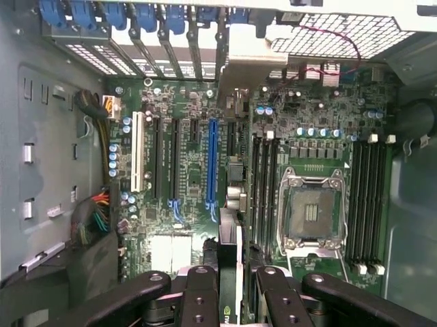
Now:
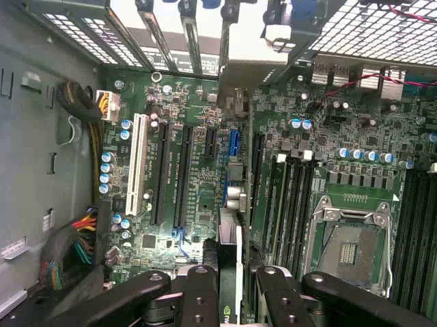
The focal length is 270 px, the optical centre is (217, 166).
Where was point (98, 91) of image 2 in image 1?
[104, 96]
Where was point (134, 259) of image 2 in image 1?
[140, 228]
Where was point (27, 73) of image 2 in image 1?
[56, 86]
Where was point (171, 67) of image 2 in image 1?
[159, 73]
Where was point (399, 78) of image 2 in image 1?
[335, 70]
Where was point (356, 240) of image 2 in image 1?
[316, 201]
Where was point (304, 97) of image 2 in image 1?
[264, 89]
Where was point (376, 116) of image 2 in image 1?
[325, 101]
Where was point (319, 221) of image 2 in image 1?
[286, 188]
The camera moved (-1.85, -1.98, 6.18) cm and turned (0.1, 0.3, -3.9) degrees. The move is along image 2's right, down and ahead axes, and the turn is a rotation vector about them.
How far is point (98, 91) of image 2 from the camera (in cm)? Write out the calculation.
Same point in image 1: (104, 96)
Lens distortion: small
Corrected for the turn = (104, 96) rotated by (-0.1, -0.3, 3.9) degrees = (107, 89)
Parallax in x = 107 − 98 = 9 px, too small to triangulate
Depth by eye ≈ 20.9 cm
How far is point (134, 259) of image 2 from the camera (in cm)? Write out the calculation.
Same point in image 1: (140, 228)
Lens distortion: small
Corrected for the turn = (140, 228) rotated by (-0.1, -0.3, 3.9) degrees = (134, 223)
Parallax in y = 223 − 259 = -36 px
Pixels from centre = 223 − 166 = 57 px
Depth = (focal length × move down − pixels from centre × move ahead) / parallax = (270 × (-1.98) − 57 × 6.18) / (-36) = (-534.6 − 352.26) / (-36) = -886.86 / (-36) = 24.6 cm
